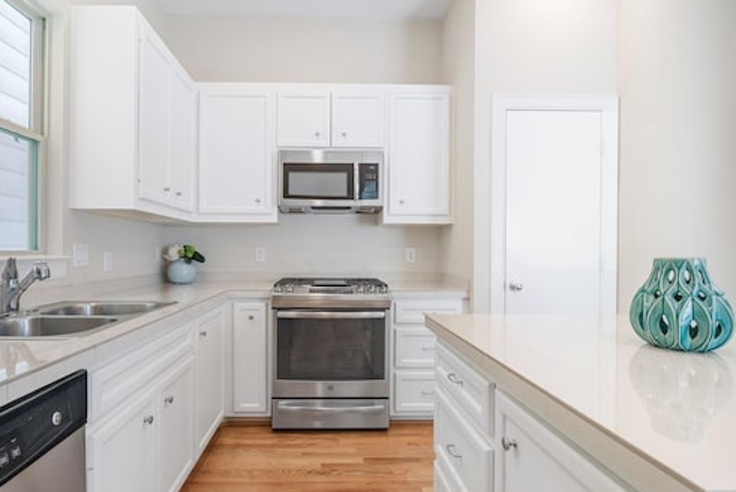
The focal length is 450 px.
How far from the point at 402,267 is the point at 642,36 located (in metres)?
2.10

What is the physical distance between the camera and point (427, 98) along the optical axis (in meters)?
3.33

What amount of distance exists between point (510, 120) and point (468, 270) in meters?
0.97

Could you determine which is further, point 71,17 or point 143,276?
point 143,276

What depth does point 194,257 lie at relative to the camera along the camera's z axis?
319 centimetres

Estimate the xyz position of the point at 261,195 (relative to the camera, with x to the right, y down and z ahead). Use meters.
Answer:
(-0.77, -0.36, 3.23)

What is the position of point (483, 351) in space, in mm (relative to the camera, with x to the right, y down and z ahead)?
(272, 254, 1108)

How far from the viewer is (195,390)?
7.07 ft

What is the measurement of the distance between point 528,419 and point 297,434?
219 cm

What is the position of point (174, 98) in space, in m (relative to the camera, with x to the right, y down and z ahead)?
(-1.16, -0.89, 2.66)

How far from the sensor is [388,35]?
3.66m

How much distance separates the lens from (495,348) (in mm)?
1135

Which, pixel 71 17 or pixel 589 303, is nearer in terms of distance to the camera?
pixel 71 17

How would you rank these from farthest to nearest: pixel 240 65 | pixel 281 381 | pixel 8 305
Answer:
pixel 240 65 > pixel 281 381 > pixel 8 305

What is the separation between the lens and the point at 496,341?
123 centimetres

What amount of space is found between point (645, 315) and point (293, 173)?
2.46m

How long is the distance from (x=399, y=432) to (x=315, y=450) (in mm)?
586

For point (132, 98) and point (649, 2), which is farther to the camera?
point (649, 2)

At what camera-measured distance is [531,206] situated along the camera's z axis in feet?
9.70

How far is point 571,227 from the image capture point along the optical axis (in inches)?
117

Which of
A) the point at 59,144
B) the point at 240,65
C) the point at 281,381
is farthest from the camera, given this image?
the point at 240,65

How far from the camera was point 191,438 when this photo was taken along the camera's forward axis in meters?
2.07

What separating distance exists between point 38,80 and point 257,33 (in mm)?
1942
